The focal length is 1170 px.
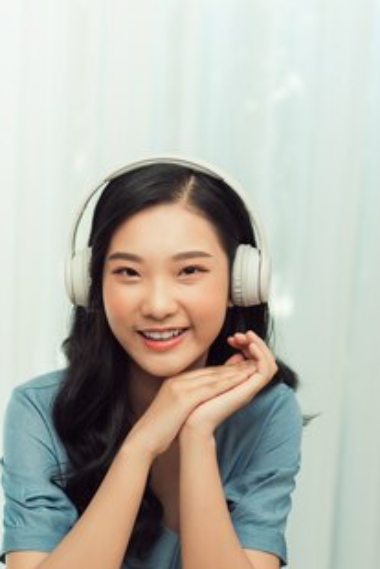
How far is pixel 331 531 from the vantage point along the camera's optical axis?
8.05 ft

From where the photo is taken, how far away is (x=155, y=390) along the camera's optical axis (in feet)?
5.20

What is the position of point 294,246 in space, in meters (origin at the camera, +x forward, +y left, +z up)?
(2.40, -0.21, 0.08)

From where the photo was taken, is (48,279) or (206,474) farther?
(48,279)

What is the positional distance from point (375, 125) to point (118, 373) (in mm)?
1076

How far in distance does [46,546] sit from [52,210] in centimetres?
98

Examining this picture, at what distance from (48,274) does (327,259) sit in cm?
57

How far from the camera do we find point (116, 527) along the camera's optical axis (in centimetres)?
130

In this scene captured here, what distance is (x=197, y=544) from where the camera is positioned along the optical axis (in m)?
1.33

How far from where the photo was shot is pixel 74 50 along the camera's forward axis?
2.22 meters

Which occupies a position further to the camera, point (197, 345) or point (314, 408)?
point (314, 408)

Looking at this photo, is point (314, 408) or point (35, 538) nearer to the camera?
point (35, 538)

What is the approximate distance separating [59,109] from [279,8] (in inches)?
19.2

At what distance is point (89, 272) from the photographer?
1460 mm

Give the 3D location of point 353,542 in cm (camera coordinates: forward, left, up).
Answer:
(246, -35, -55)

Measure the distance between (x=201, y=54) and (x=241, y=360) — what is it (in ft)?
3.10

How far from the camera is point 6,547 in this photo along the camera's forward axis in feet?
4.53

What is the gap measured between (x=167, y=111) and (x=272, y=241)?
34 cm

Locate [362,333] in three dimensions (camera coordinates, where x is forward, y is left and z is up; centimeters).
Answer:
(243, -36, -10)

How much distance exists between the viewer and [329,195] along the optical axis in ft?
7.74

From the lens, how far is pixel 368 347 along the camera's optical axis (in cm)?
243
